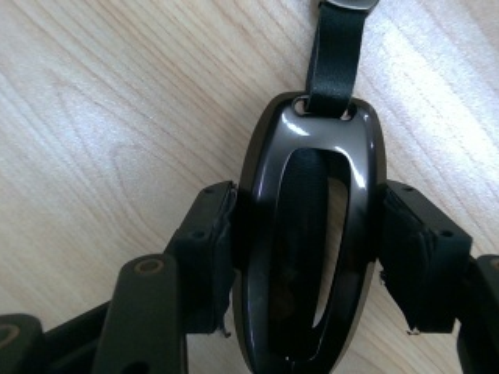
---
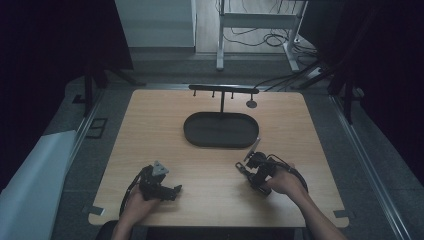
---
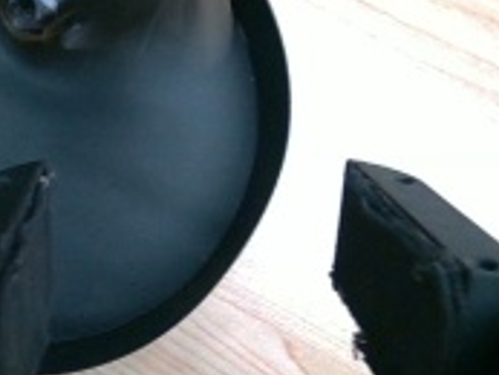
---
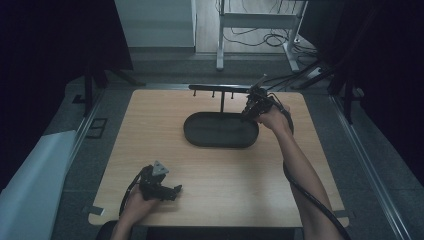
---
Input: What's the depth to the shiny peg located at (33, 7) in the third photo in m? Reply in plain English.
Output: That's 0.191 metres.
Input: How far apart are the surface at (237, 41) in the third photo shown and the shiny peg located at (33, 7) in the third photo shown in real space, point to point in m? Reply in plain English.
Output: Around 0.069 metres.
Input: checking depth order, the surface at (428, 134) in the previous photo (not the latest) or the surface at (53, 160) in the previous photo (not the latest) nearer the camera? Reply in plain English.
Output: The nearer one is the surface at (53, 160) in the previous photo (not the latest).
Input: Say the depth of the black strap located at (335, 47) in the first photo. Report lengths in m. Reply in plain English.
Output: Roughly 0.077 metres.
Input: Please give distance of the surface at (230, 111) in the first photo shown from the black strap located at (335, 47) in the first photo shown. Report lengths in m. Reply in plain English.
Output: It comes to 0.044 metres.
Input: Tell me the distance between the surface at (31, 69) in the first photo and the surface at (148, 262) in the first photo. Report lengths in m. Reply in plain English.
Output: That's roughly 0.090 metres.
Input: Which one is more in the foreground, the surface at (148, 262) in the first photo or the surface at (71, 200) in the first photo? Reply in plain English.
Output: The surface at (148, 262) in the first photo is closest.
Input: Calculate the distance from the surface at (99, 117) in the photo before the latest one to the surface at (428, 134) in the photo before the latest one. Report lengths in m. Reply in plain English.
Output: It comes to 0.114 metres.
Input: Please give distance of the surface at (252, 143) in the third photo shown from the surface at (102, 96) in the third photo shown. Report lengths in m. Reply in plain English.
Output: 0.052 metres
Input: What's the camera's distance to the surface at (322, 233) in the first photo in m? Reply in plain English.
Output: Maybe 0.087 metres.
